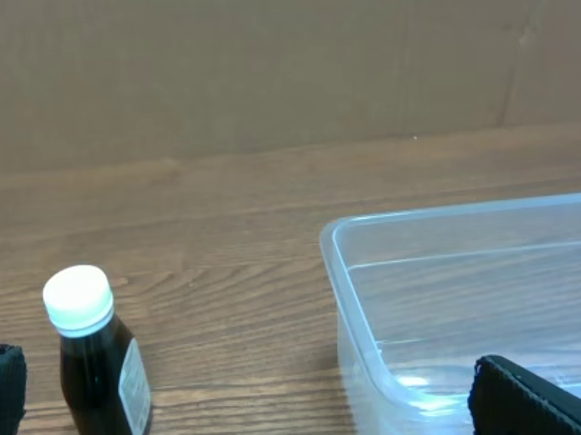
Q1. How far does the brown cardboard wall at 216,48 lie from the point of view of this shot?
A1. About 21 inches.

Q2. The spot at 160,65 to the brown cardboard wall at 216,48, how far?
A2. About 3 inches.

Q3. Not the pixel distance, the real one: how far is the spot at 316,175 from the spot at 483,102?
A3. About 10 inches.

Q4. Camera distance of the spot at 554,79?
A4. About 24 inches.

